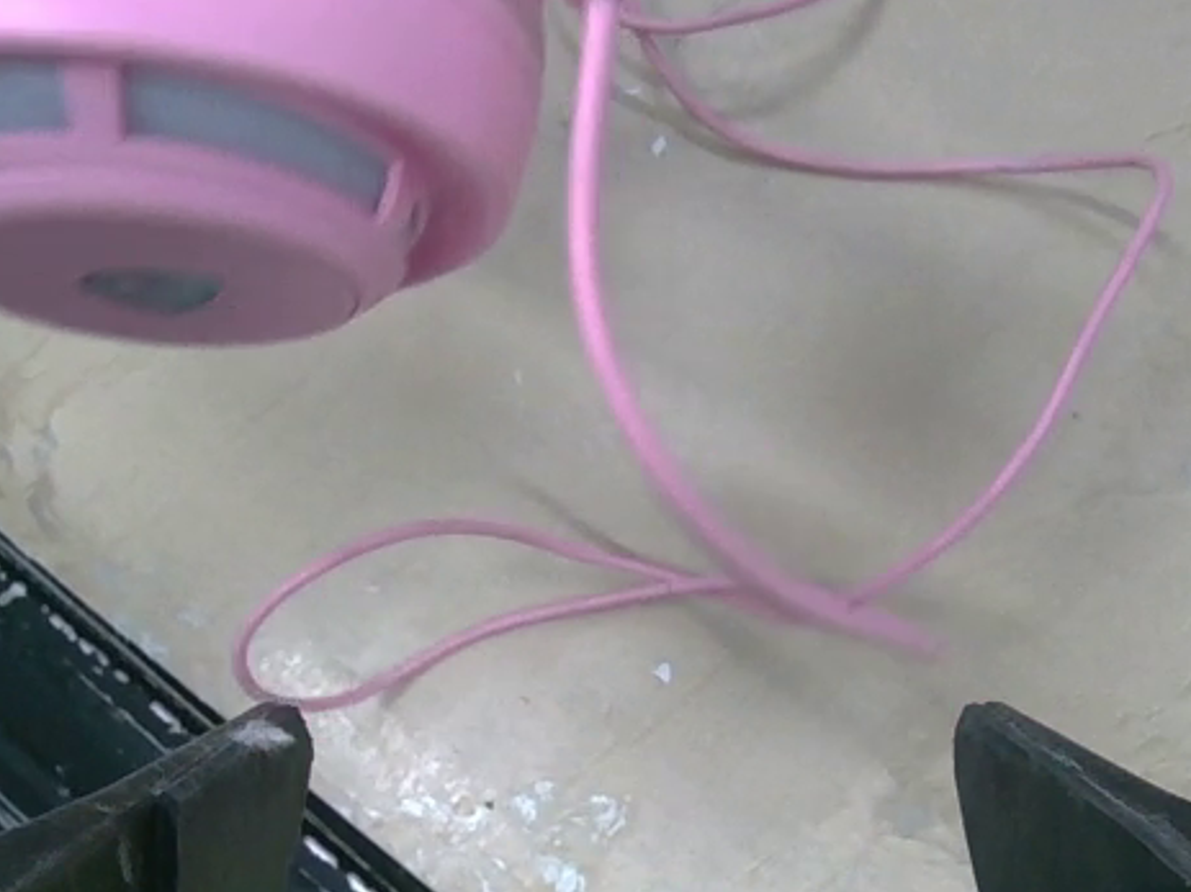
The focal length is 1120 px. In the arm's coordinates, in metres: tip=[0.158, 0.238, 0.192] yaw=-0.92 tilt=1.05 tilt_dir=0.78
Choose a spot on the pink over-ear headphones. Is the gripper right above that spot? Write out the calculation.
Pink over-ear headphones: at (176, 158)
Going straight down, the gripper lands at: (781, 748)
Gap right in the picture ≈ -0.044 m
Gap up in the picture ≈ 0.065 m
Picture right, in the arm's axes = (cos(yaw), sin(yaw)) = (cos(-0.92), sin(-0.92)) = (0.606, -0.796)
Picture up, in the arm's axes = (-sin(yaw), cos(yaw)) = (0.796, 0.606)
Move = gap right × picture right + gap up × picture up = -0.044 × (0.606, -0.796) + 0.065 × (0.796, 0.606) = (0.025, 0.074) m
Goal = tip + move = (0.158, 0.238) + (0.025, 0.074) = (0.183, 0.312) m
Length of the move = √(0.025² + 0.074²) = 0.078 m
Lined up (within 0.02 m)? 0.078 ≥ 0.02, so no
